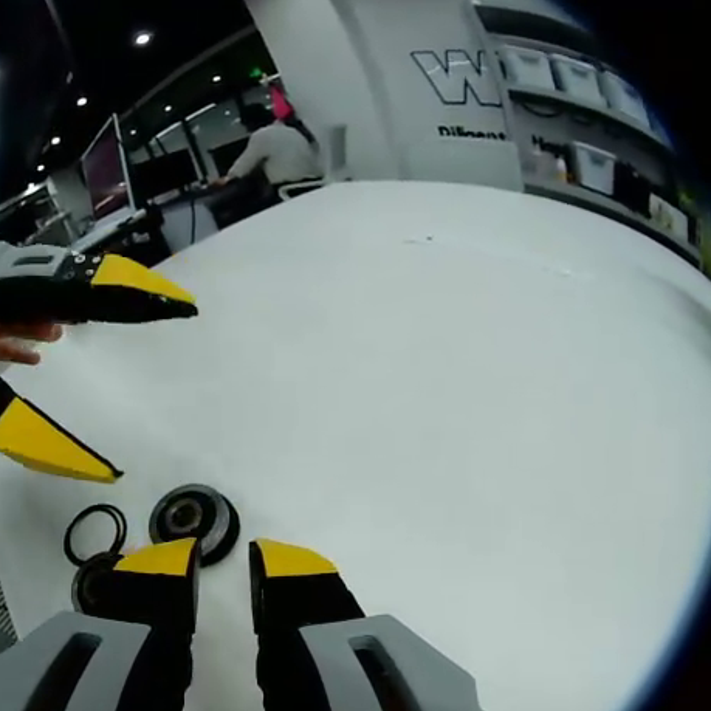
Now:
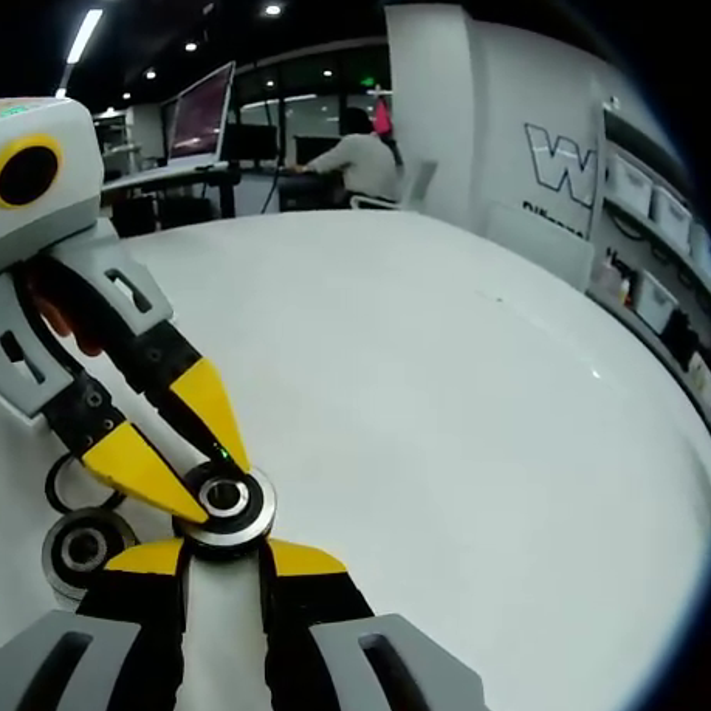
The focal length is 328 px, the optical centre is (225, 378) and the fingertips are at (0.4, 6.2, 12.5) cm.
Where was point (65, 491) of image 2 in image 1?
[79, 547]
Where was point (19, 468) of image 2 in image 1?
[43, 533]
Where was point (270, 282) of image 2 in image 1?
[205, 310]
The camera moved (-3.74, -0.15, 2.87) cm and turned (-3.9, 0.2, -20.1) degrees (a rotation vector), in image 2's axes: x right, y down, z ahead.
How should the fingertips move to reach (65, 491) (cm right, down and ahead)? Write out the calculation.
In image 1: (79, 547)
Lens distortion: too large to triangulate
Estimated depth ≈ 14.6 cm
Right of the camera ≈ -8.1 cm
Down from the camera ≈ 5.7 cm
Offset = (right, down, depth) − fingertips = (-8.1, 5.7, 14.6) − (0.4, 6.2, 12.5) = (-8.5, -0.5, 2.1) cm
Between the fingers? no
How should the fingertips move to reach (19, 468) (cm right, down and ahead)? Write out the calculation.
In image 1: (43, 533)
Lens distortion: too large to triangulate
Estimated depth ≈ 15.6 cm
Right of the camera ≈ -11.8 cm
Down from the camera ≈ 5.1 cm
Offset = (right, down, depth) − fingertips = (-11.8, 5.1, 15.6) − (0.4, 6.2, 12.5) = (-12.2, -1.1, 3.1) cm
Between the fingers? no
